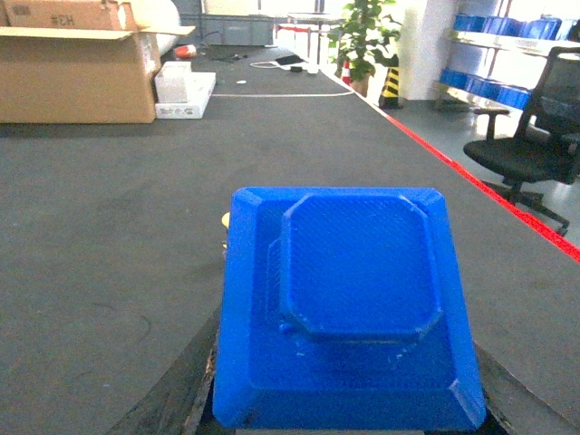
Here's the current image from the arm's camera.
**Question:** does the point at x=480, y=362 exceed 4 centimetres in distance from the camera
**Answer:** Yes

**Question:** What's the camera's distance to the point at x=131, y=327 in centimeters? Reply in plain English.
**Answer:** 42.9 centimetres, roughly.

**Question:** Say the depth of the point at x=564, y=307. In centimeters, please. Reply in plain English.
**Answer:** The point at x=564, y=307 sits about 48.9 centimetres away.

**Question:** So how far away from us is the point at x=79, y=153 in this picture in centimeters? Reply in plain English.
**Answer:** Close to 88.7 centimetres.

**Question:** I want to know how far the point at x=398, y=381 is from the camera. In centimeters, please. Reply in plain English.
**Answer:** I'd say 6.2 centimetres.

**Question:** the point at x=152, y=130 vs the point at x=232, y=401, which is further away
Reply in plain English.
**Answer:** The point at x=152, y=130 is further.

